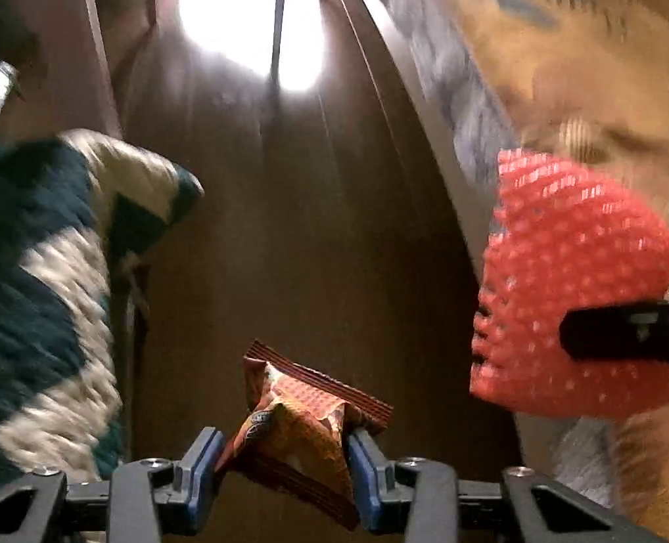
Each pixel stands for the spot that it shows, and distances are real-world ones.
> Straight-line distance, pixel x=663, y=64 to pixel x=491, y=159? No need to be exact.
About 20 in
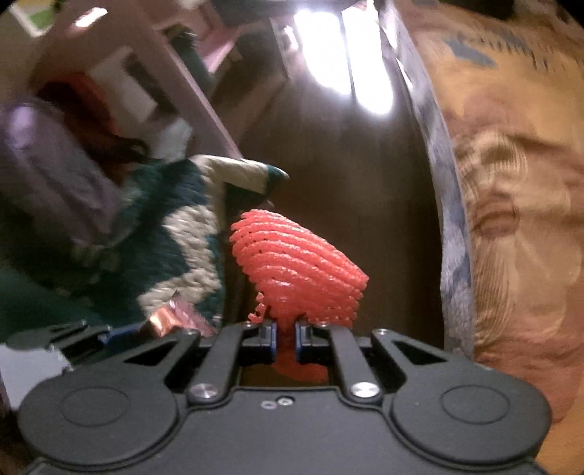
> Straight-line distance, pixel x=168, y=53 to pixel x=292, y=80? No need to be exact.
About 37 in
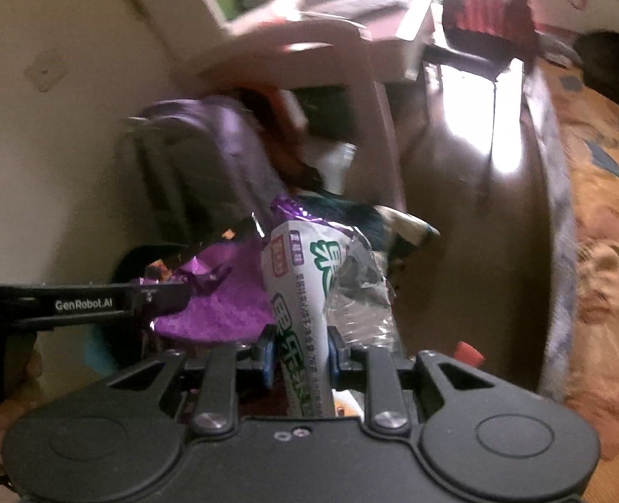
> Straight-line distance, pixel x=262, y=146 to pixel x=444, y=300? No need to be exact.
About 28 in
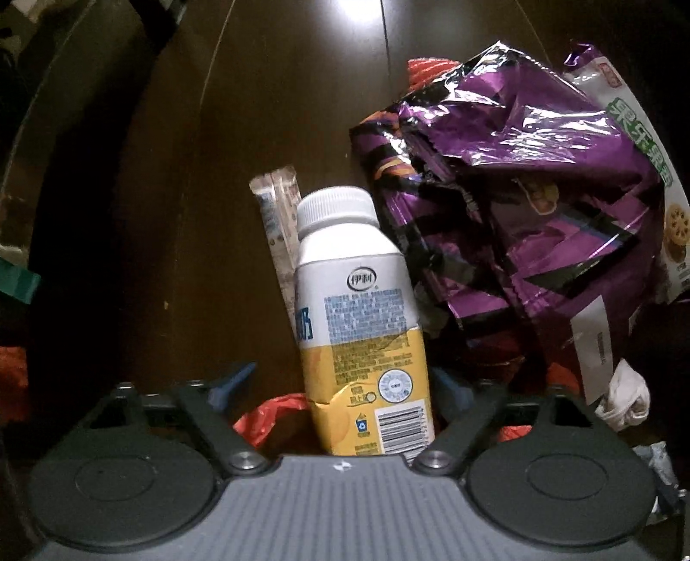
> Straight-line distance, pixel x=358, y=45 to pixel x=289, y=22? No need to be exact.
About 3 in
